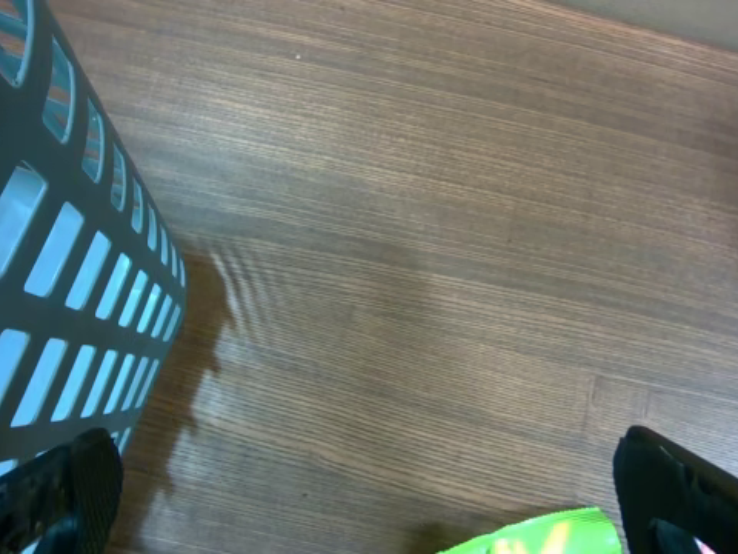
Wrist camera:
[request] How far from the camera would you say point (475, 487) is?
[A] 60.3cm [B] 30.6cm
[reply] [B]
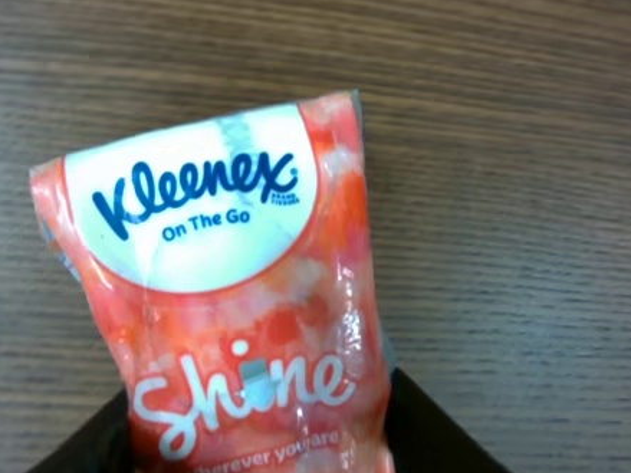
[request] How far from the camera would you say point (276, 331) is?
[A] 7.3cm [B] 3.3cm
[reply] [A]
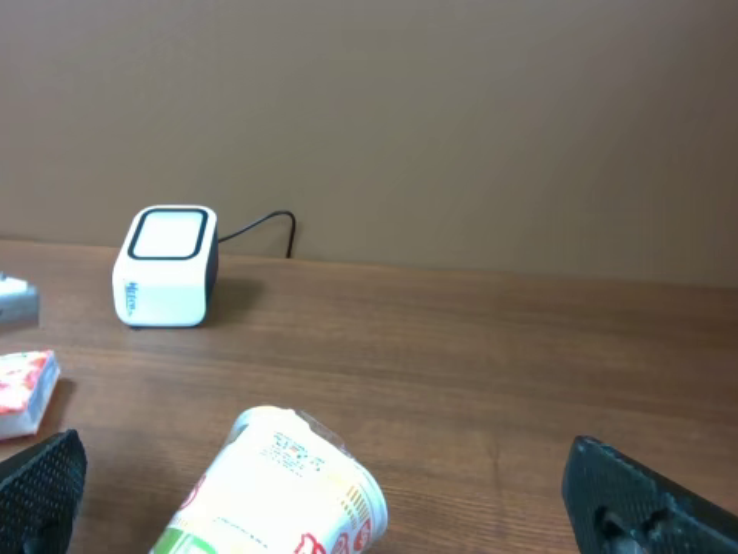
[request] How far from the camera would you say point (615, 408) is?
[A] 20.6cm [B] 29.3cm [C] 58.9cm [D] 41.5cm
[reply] [D]
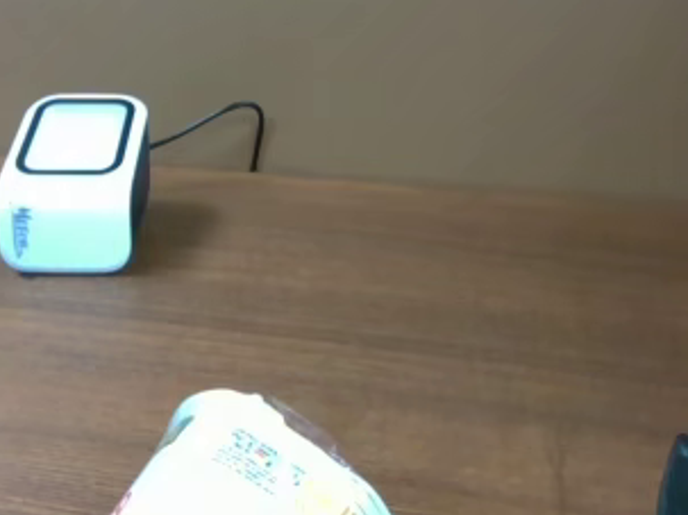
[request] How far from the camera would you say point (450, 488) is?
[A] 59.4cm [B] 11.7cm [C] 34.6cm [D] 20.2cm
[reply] [C]
